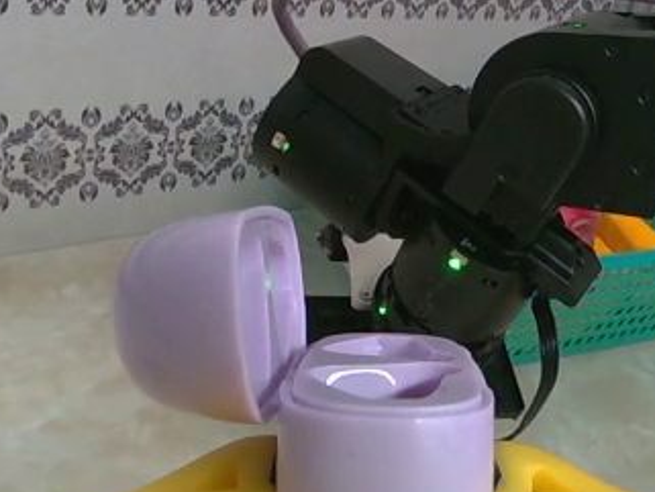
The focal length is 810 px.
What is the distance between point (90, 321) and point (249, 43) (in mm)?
226

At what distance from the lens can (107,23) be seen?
51.9 centimetres

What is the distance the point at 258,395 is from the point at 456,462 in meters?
0.022

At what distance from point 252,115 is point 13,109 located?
0.175 meters

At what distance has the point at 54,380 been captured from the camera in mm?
465

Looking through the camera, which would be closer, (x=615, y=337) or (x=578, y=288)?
(x=578, y=288)

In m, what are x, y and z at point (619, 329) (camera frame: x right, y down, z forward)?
(0.208, 0.059, 0.563)

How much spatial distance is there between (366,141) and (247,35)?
0.299 m

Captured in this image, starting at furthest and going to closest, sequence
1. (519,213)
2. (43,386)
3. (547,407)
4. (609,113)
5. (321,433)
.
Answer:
(547,407)
(43,386)
(519,213)
(609,113)
(321,433)

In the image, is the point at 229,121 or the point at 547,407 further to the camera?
the point at 229,121

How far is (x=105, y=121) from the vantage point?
553 mm

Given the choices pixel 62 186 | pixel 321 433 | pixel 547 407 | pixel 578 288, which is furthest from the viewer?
pixel 62 186

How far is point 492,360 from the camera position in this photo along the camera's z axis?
15.21 inches

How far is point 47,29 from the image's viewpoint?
0.501 m

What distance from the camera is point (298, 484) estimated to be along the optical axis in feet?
0.234

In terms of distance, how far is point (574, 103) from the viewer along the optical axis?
0.785 feet

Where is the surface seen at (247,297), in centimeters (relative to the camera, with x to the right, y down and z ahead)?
(-0.8, 0.5, 8.2)

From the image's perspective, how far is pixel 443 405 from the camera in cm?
7.0

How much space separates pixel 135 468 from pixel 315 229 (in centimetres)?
28.9

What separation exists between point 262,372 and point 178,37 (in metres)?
0.504

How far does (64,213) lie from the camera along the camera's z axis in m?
0.571

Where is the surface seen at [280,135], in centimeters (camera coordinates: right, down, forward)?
(-1.9, -4.5, 32.5)

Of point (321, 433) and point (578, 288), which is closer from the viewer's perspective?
point (321, 433)
